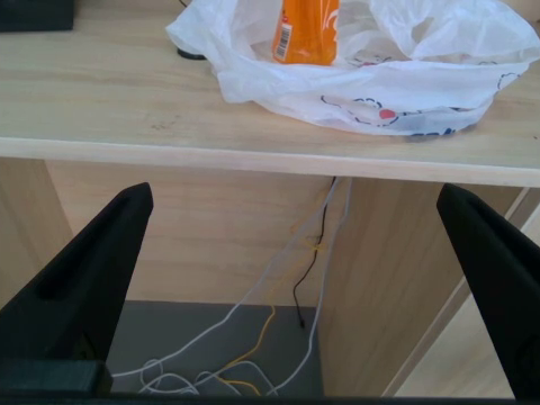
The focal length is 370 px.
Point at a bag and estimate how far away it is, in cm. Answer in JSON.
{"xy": [381, 96], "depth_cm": 29.2}
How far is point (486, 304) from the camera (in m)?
0.103
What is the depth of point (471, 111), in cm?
32.3
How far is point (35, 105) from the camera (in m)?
0.312
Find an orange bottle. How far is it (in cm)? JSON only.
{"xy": [305, 41], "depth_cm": 35.2}
